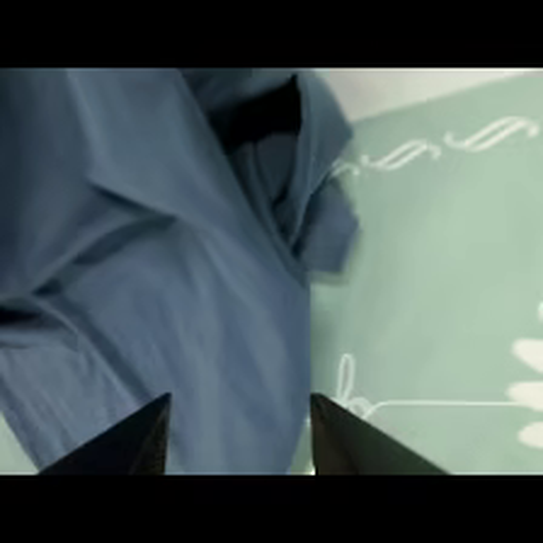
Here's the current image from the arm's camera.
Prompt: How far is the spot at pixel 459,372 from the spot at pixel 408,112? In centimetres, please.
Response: around 11.7cm

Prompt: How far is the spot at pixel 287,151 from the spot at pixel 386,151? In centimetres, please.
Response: around 4.6cm

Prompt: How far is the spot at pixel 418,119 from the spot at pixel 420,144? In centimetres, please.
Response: around 1.0cm

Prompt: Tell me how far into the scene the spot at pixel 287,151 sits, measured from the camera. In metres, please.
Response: around 0.259m

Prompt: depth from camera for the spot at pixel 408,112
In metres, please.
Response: around 0.228m

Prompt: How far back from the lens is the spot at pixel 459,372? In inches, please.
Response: around 10.0in

